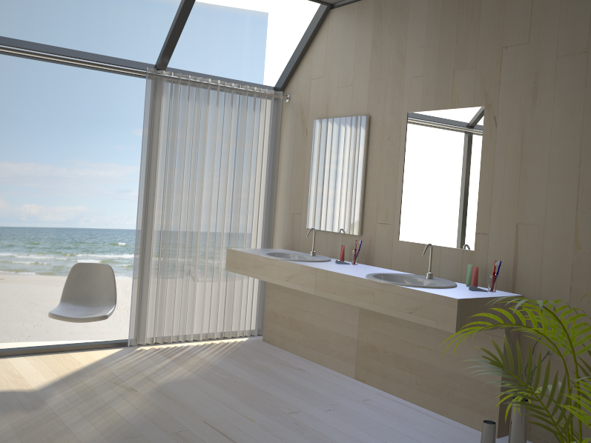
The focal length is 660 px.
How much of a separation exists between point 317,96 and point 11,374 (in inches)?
116

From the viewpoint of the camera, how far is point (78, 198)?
14579mm

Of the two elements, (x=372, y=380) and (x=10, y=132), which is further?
(x=10, y=132)

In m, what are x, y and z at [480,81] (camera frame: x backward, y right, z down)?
(-3.88, 1.11, -0.84)

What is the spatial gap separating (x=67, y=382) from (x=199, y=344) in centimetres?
133

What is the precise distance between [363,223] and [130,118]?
1121 cm

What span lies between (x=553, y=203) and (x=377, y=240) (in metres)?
1.42

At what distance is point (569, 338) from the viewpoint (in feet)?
6.40

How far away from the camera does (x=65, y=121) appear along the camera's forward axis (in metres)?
14.4

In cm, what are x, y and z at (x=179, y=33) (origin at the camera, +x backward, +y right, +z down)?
(-483, -86, -139)

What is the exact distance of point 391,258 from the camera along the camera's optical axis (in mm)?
4465

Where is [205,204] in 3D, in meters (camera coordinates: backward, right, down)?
(-5.24, -0.71, -0.14)

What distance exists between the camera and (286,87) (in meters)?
5.61

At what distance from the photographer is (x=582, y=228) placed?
331 centimetres

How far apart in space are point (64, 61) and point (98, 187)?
1057 centimetres

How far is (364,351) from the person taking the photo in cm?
447

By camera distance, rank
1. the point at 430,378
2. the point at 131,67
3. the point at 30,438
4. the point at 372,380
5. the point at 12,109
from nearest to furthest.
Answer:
1. the point at 30,438
2. the point at 430,378
3. the point at 372,380
4. the point at 131,67
5. the point at 12,109

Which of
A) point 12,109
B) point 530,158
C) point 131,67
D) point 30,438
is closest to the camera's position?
point 30,438

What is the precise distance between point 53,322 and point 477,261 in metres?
12.6

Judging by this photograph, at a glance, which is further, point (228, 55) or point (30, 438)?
point (228, 55)

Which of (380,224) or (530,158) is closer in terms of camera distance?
(530,158)

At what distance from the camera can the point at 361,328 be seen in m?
4.50

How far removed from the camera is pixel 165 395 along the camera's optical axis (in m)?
3.96
